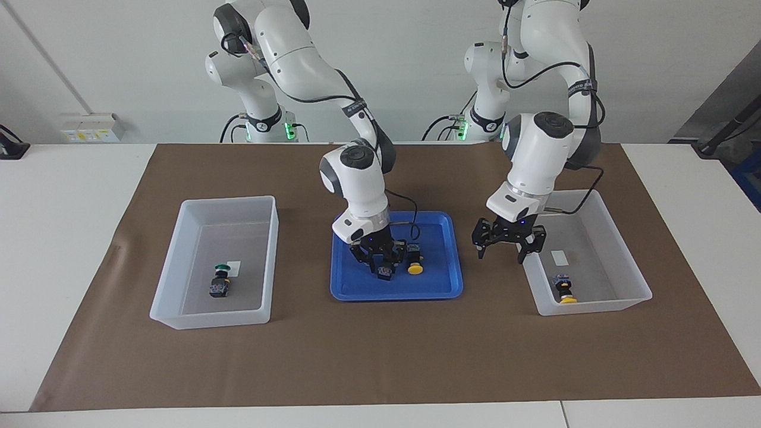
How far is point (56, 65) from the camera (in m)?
1.613
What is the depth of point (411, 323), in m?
0.886
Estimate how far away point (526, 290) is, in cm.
94.0
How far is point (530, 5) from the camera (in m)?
0.741
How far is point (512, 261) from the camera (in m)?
0.990
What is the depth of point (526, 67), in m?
1.115
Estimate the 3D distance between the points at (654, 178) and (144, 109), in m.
2.209
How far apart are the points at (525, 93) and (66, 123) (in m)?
2.324
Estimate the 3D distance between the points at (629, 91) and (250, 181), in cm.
191.7
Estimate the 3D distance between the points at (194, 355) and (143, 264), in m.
0.301
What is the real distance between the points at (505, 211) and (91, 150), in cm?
130.3
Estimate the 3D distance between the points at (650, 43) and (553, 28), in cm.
137.9
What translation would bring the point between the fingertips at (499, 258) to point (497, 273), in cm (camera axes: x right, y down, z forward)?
3.5, 5.4, 12.2
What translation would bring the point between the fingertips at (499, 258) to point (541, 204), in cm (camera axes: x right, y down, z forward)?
3.3, -12.2, -14.8
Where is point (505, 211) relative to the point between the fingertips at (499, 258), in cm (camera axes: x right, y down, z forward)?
-4.4, -10.9, -16.9
